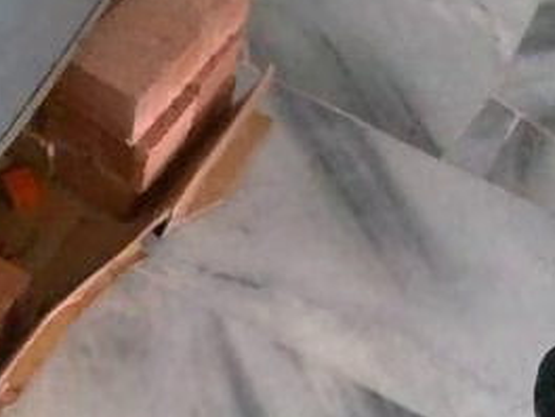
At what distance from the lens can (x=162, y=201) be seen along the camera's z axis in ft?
2.972

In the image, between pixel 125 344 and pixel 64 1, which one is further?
pixel 125 344

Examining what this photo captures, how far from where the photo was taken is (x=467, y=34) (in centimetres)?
117.8

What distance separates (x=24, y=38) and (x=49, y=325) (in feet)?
0.878

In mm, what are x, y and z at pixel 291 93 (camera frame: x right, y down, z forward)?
(14, -134, 1051)

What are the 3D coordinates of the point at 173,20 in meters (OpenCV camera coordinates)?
(-0.098, -0.172, 0.809)

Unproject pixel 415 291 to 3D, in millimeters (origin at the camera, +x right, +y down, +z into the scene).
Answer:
(148, 92, 938)

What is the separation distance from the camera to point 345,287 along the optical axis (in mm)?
922

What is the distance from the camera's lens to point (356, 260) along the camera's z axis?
37.13 inches

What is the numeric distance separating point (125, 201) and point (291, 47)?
0.346m

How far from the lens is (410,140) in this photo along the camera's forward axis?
1054mm

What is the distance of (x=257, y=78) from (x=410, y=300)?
323 mm

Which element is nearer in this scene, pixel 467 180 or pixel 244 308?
pixel 244 308

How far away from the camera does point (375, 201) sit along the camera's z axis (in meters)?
0.993

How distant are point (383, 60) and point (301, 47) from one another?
106 mm

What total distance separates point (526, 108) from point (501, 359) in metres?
0.361

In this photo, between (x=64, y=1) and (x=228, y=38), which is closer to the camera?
(x=64, y=1)

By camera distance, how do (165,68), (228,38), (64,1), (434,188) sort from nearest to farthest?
(64,1)
(165,68)
(228,38)
(434,188)

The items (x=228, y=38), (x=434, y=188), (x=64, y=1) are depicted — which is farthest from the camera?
(x=434, y=188)

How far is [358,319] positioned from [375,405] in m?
0.096

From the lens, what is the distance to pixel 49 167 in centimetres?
87.1

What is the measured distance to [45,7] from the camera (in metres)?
0.650

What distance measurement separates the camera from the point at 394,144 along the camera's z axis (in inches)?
41.11
